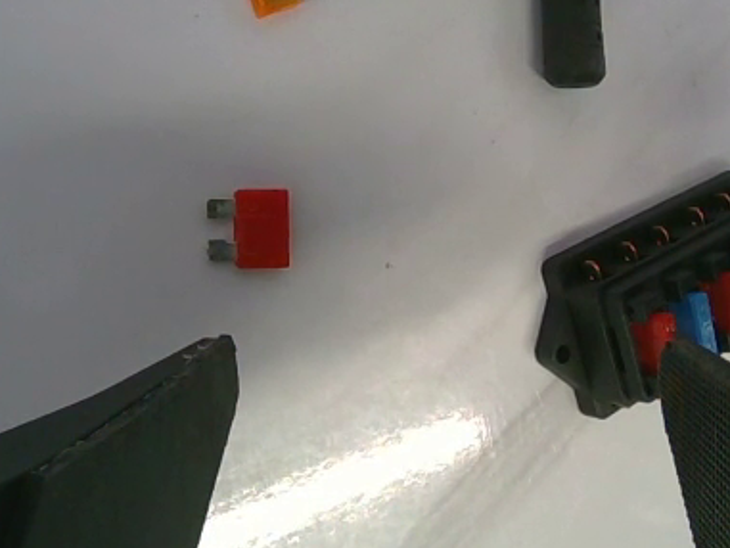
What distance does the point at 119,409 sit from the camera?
0.108m

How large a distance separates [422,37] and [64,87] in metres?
0.090

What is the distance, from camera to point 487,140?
8.28 inches

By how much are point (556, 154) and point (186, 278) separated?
0.375 feet

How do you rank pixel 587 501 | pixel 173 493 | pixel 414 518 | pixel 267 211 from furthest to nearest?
pixel 587 501, pixel 414 518, pixel 267 211, pixel 173 493

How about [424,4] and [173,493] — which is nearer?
[173,493]

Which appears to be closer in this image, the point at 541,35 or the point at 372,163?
the point at 372,163

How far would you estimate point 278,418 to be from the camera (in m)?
0.188

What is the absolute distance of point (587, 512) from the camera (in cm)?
23.5

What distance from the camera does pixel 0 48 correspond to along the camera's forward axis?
6.23 inches

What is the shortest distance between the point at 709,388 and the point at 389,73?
11.7cm

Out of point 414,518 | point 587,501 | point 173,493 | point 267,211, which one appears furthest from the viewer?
point 587,501

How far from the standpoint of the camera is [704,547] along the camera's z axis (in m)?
0.120

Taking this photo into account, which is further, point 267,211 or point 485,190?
point 485,190

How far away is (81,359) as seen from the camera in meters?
0.168

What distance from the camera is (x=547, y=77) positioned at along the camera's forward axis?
0.210 metres

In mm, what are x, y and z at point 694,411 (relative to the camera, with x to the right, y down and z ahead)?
(57, 24, 124)

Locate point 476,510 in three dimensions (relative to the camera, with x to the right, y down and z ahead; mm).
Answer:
(32, 68, 216)

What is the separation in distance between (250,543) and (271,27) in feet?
0.409

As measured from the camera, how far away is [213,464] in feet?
0.471

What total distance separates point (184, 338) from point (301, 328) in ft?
0.093

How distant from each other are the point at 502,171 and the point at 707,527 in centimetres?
12.0

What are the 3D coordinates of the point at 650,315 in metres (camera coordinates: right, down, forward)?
(0.078, 0.011, 0.199)
